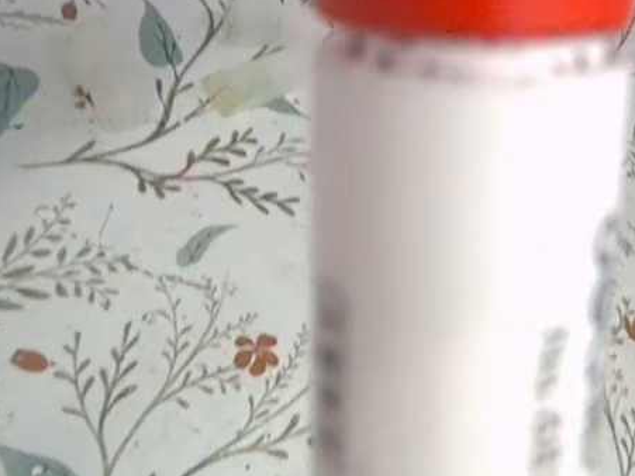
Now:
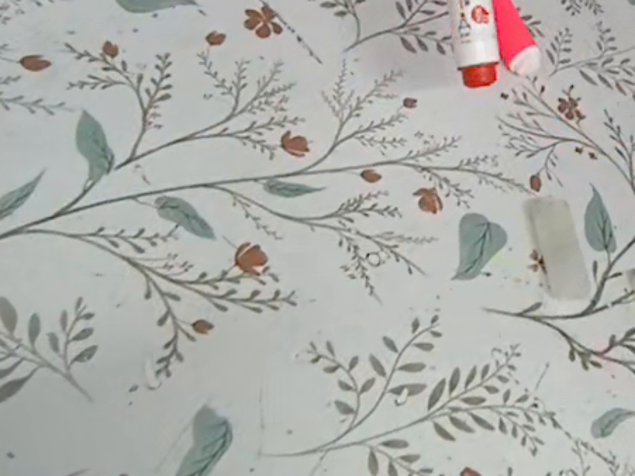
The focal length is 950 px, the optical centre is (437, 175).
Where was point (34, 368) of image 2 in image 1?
out of view
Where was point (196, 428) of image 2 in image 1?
out of view
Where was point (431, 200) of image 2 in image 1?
out of view
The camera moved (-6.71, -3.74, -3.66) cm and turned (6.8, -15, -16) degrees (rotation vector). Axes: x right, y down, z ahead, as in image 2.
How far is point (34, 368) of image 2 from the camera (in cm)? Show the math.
Same point in image 1: out of view, so can't triangulate
Depth by eye ≈ 28.1 cm
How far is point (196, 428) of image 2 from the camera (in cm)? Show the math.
Same point in image 1: out of view, so can't triangulate
Depth by eye ≈ 28.8 cm
